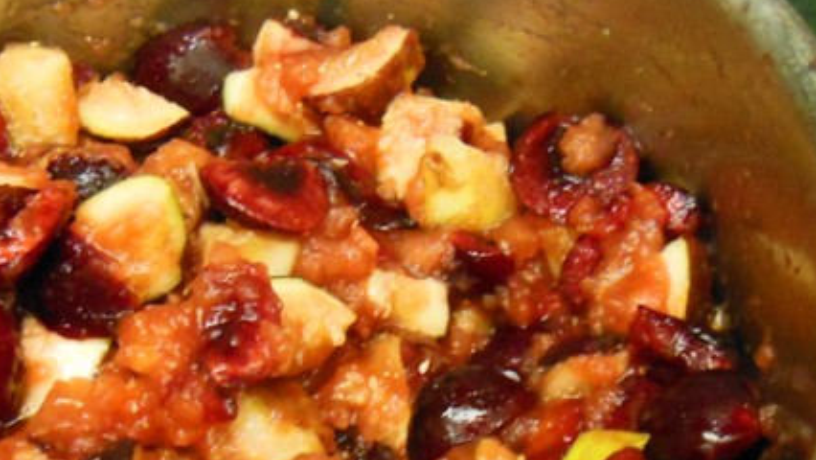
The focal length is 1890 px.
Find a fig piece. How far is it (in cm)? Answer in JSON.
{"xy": [112, 257], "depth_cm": 31.2}
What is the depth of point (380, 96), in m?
0.34
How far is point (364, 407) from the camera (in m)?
0.31
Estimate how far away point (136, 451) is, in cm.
29.7
